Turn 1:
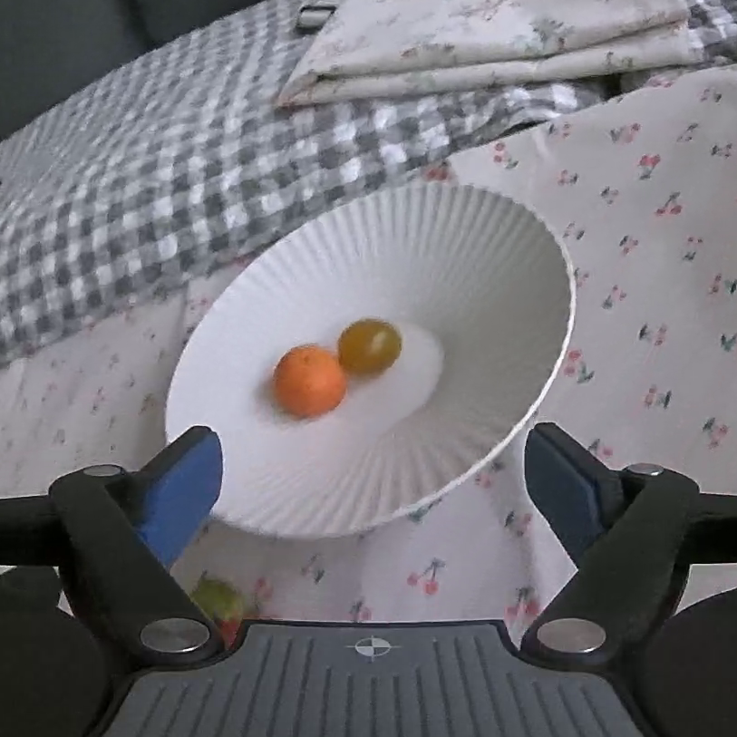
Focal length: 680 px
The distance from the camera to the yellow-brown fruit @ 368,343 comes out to 34 cm.
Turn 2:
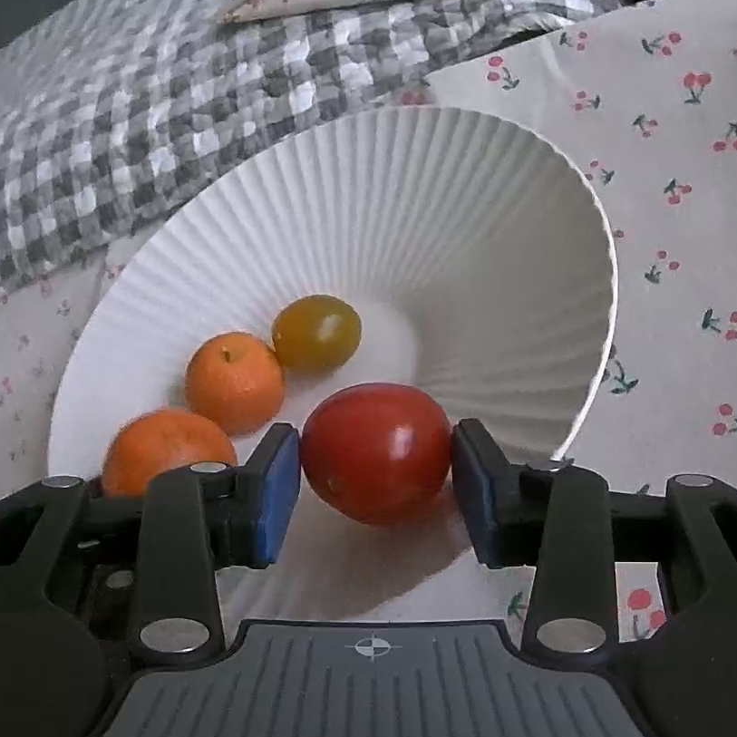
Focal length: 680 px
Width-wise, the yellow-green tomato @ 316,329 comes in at 3 cm.
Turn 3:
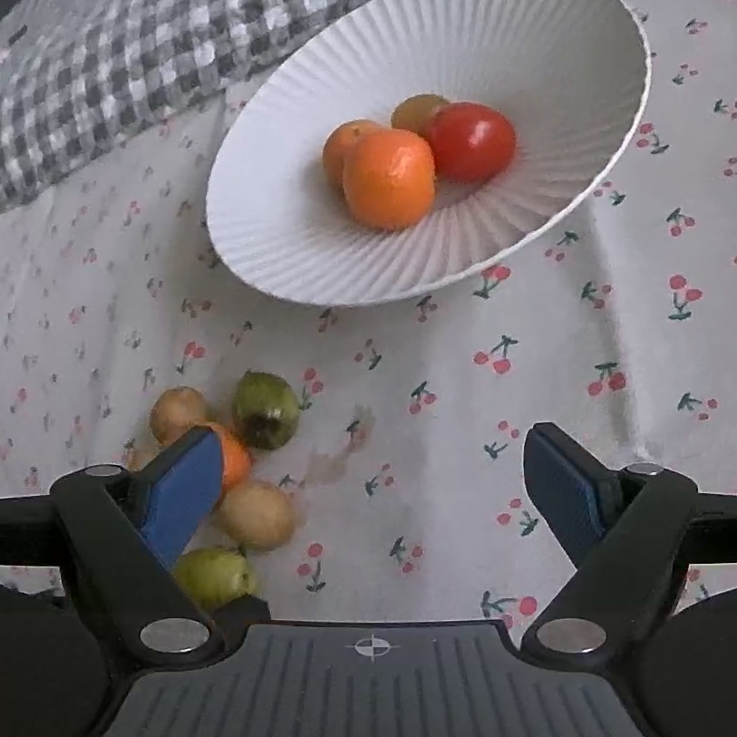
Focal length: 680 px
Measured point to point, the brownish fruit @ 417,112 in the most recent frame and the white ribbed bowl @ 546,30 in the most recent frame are 8 cm apart.
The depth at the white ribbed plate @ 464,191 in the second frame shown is 25 cm.
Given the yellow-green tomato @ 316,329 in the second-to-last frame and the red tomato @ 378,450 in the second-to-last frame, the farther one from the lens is the yellow-green tomato.
